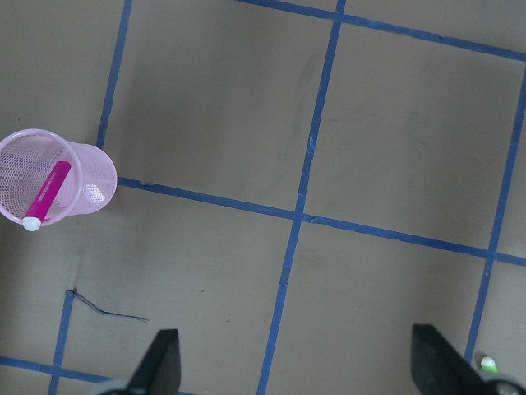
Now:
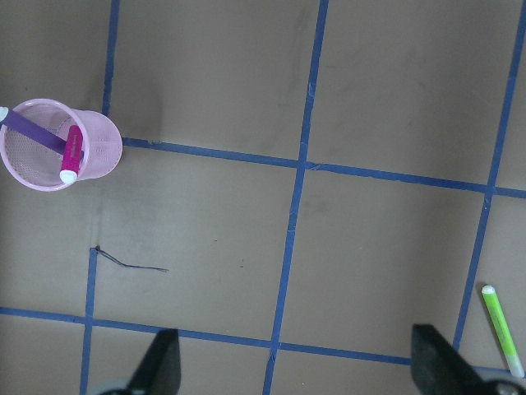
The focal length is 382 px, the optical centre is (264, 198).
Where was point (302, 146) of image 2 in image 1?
[300, 198]
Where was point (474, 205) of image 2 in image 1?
[475, 270]
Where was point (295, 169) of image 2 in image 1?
[291, 221]
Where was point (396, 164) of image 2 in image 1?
[395, 222]
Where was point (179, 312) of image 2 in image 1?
hidden
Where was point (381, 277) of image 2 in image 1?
[376, 342]
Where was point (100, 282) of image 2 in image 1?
[73, 329]
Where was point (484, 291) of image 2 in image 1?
[483, 363]
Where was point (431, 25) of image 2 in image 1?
[434, 86]
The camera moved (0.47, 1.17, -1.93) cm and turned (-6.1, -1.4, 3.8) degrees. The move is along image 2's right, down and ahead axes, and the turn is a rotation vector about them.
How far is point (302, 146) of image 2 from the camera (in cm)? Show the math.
Match in image 1: (300, 198)
Lens distortion: small
With the camera's turn undone = (300, 198) rotated by (6.1, 1.4, -3.8) degrees = (308, 154)
Disparity in y = 154 − 146 = 8 px, too small to triangulate
Depth ≈ 46.8 cm
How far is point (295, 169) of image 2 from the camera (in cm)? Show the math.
Match in image 1: (291, 221)
Lens distortion: small
With the camera's turn undone = (291, 221) rotated by (6.1, 1.4, -3.8) degrees = (301, 178)
Disparity in y = 178 − 169 = 9 px, too small to triangulate
Depth ≈ 47.2 cm
